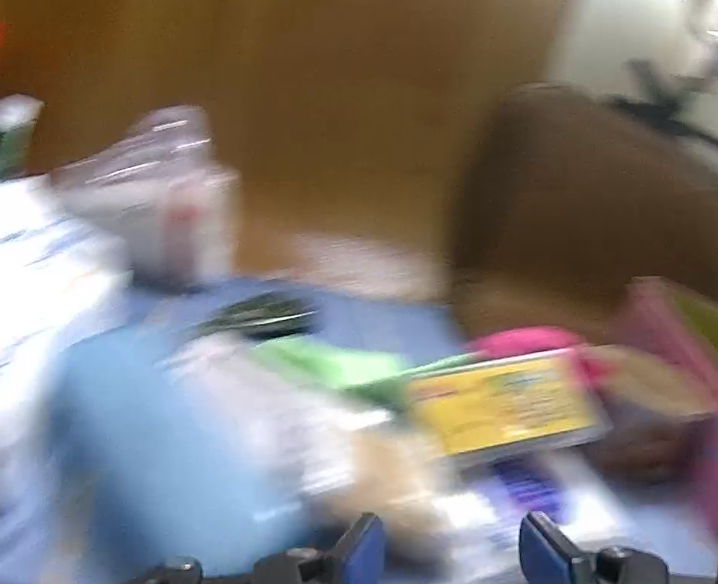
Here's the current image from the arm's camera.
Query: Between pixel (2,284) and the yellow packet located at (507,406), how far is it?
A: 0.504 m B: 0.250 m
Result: B
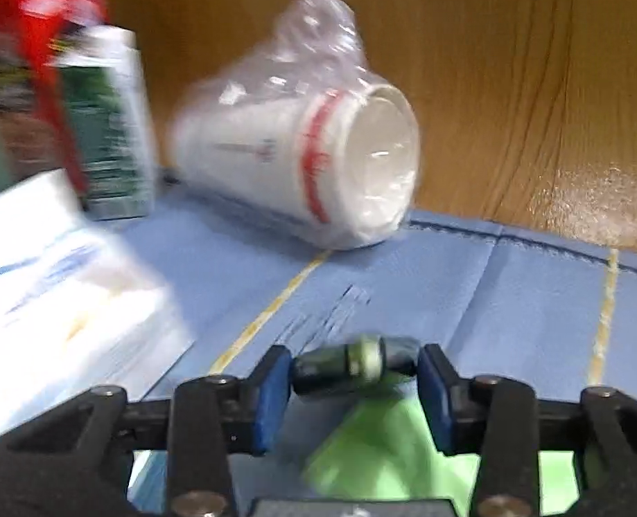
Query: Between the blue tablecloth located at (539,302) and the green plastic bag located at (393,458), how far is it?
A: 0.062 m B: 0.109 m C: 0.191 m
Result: B
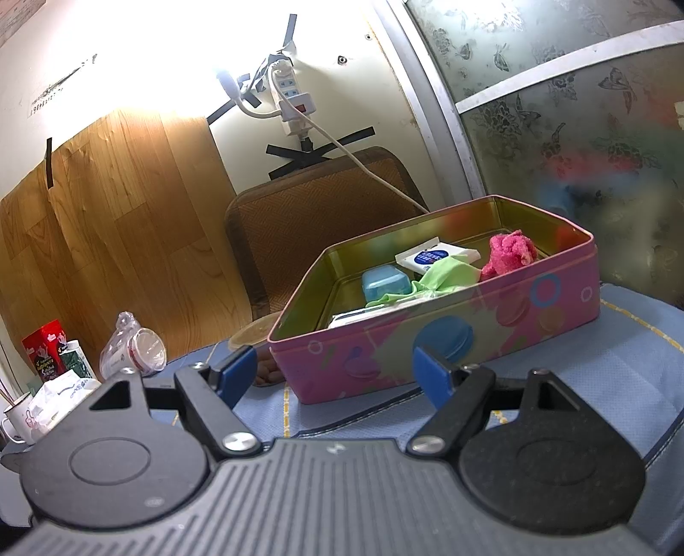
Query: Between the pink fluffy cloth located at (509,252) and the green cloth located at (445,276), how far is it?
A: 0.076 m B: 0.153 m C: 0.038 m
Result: A
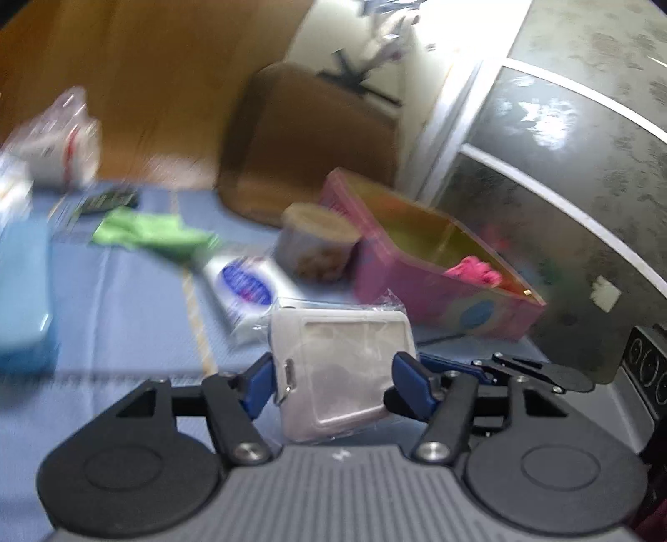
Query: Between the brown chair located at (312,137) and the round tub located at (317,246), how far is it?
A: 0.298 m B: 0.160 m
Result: A
